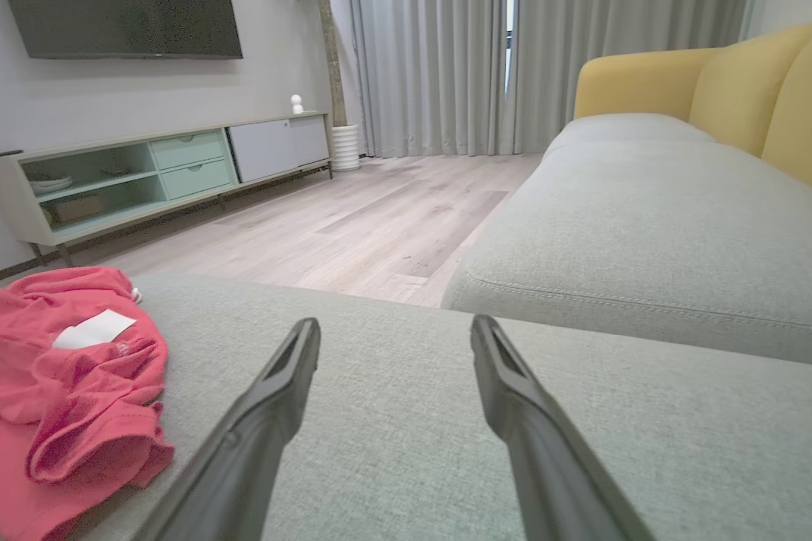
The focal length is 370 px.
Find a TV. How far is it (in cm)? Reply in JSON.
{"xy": [74, 26], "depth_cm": 160.8}
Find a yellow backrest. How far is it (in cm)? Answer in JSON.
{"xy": [802, 138], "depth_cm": 81.3}
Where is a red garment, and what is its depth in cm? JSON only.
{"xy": [14, 426], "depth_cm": 20.7}
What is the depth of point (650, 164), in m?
0.77
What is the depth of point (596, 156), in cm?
91.0
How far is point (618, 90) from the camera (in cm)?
205.5
